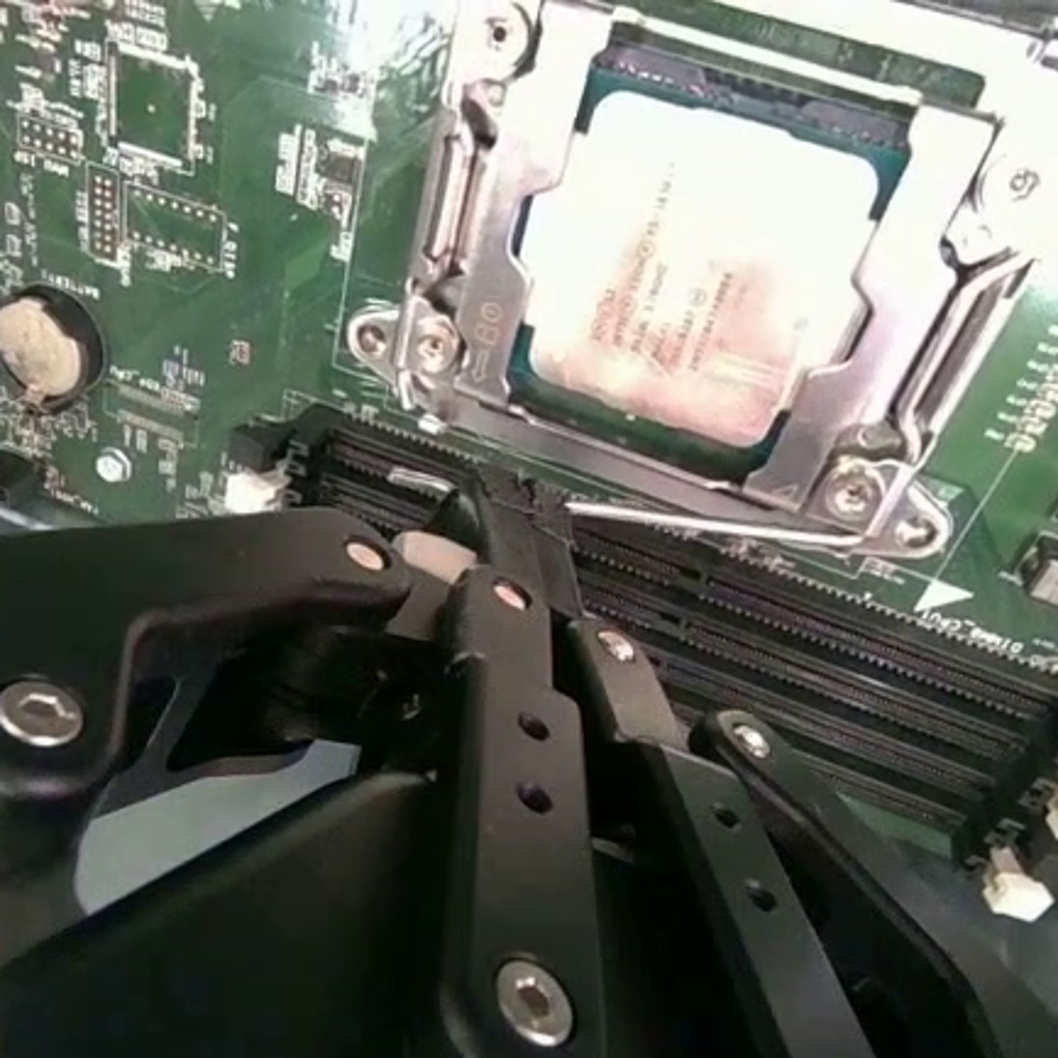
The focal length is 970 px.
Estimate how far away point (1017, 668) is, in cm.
15.6
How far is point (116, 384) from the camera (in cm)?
19.3
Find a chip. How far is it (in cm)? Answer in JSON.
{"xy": [697, 243], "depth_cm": 13.3}
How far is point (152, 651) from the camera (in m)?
0.084
